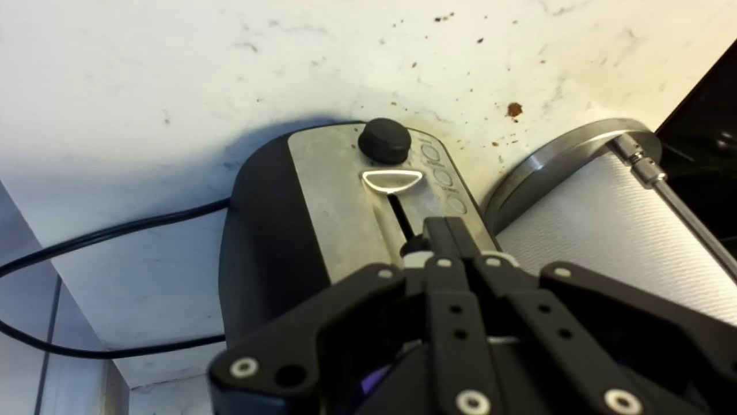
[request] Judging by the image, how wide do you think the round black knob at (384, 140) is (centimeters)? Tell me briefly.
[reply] The true width of the round black knob at (384, 140) is 2.7cm.
